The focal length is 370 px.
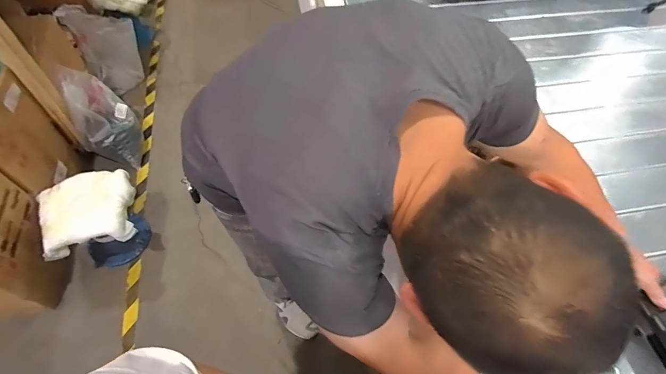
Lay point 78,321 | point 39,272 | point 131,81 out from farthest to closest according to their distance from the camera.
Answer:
point 131,81
point 78,321
point 39,272

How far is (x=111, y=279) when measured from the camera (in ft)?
4.679

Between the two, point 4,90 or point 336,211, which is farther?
point 4,90

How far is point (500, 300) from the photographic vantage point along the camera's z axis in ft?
0.901

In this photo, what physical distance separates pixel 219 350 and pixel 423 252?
1247mm

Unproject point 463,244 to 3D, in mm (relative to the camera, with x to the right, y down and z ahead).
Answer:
(107, 47, 300)

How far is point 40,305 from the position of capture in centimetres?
126.4

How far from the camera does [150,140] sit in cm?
185.9

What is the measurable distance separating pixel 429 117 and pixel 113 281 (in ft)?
4.892

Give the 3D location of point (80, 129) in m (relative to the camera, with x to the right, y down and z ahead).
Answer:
(-1.087, -0.249, 1.583)

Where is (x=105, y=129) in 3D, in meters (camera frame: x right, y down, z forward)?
(-1.005, -0.253, 1.625)

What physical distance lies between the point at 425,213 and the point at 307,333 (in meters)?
1.082

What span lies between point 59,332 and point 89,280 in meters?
0.198

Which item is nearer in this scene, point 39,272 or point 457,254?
point 457,254

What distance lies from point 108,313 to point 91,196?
0.460 metres

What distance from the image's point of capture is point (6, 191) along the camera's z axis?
1197 millimetres

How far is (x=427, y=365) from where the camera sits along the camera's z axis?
1.667ft

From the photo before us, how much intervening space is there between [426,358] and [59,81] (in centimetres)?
173.5

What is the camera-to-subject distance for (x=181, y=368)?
0.351m

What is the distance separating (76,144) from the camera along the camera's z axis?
1638mm

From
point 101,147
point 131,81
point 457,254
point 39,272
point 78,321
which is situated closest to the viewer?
point 457,254

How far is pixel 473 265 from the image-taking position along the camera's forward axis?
11.37 inches

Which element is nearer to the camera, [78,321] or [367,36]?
[367,36]
